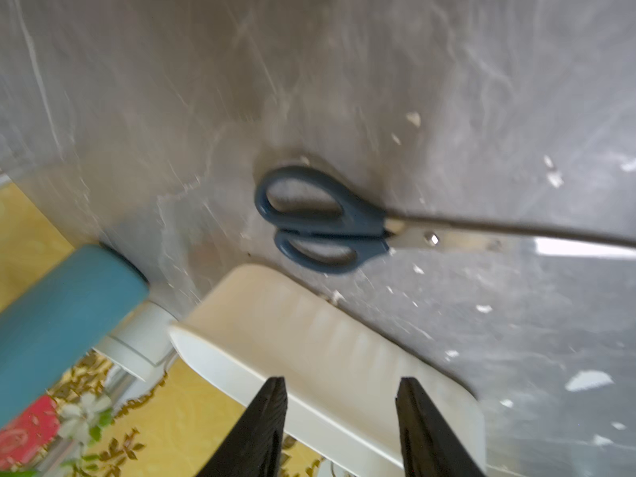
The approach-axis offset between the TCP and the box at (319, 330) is 75 mm.
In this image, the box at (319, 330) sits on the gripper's left.
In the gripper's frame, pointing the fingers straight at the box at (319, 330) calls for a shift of 13 mm left and 46 mm down.
